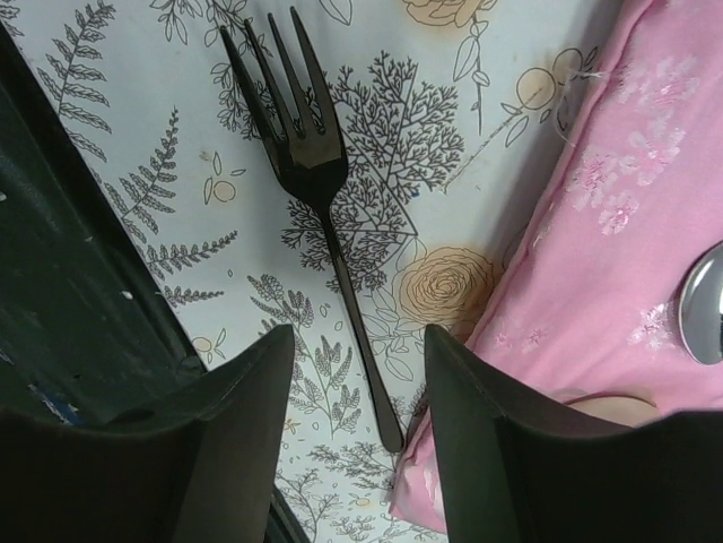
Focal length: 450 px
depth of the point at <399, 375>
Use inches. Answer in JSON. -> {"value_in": 8.1}
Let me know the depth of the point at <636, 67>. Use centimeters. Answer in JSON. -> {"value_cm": 11.3}
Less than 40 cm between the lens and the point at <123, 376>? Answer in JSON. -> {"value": true}
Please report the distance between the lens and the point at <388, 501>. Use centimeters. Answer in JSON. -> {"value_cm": 27.9}
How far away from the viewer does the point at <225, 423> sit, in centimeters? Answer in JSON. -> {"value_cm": 7.6}
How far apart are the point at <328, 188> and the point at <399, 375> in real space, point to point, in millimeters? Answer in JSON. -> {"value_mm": 100}
